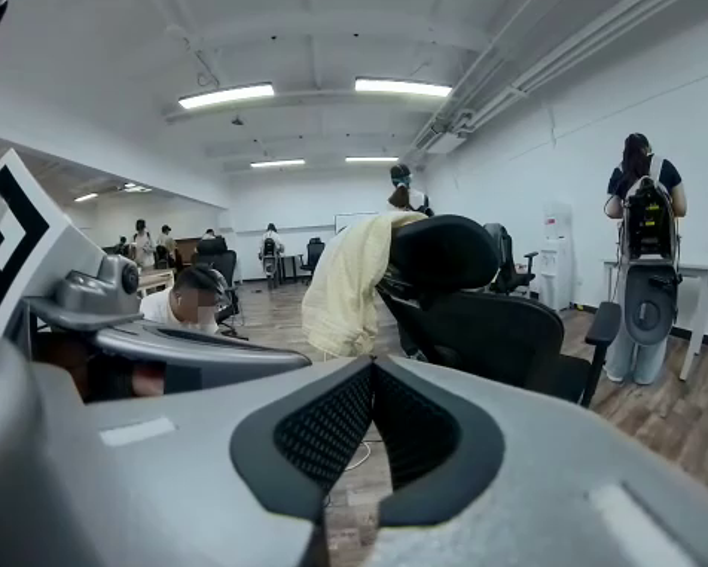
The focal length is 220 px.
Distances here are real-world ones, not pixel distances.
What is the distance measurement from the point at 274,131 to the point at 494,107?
3.996 metres

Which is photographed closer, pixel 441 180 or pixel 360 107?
pixel 360 107

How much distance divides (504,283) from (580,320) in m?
0.924

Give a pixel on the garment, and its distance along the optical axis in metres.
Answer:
(344,282), 0.276 metres

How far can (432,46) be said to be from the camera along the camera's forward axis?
1829 millimetres

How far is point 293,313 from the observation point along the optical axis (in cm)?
321.4

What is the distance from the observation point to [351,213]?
4987 millimetres

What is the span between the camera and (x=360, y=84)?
6.226ft

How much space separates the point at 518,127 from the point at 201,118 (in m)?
5.229

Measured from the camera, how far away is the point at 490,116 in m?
2.362

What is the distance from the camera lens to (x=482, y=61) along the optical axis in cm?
182.0

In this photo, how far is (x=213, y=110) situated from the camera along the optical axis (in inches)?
108.64

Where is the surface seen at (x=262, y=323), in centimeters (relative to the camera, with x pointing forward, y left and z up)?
(286.7, 118.1, -53.6)

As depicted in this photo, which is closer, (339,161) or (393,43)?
(393,43)

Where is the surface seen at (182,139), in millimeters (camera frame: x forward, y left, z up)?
(3185, 3354, 2563)

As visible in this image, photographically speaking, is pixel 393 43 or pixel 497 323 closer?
pixel 497 323

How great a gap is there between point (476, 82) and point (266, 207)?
4898mm

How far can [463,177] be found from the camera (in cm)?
384.3
